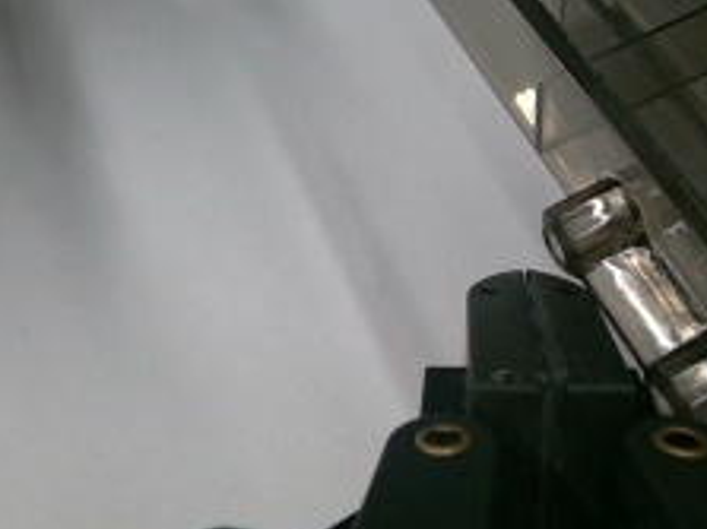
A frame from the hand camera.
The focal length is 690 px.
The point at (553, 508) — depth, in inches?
2.9 inches.
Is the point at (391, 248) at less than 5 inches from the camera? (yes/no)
No.
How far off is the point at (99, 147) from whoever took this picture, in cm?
23.6 centimeters.
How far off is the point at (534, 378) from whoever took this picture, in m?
0.074 meters.
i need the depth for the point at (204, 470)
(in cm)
18.0 centimeters.
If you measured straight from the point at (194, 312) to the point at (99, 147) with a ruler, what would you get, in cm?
7.2 centimeters.
